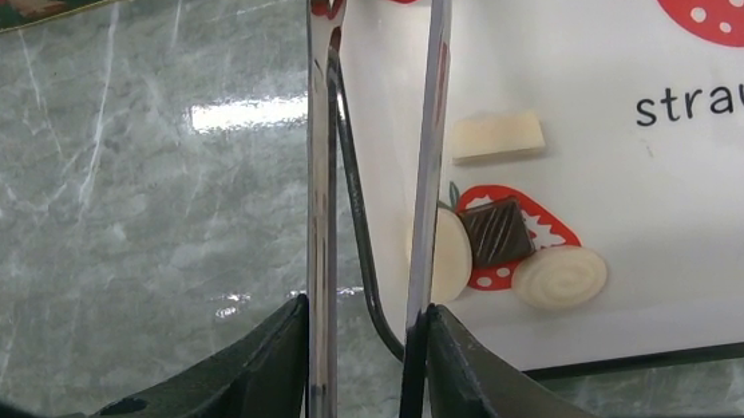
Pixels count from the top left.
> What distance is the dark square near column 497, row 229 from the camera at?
The camera is 21.5 cm from the dark square near column 497, row 229.
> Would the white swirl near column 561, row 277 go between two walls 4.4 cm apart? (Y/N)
Y
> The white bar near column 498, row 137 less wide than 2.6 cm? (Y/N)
Y
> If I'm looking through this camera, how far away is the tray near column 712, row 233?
Maybe 21.9 cm.
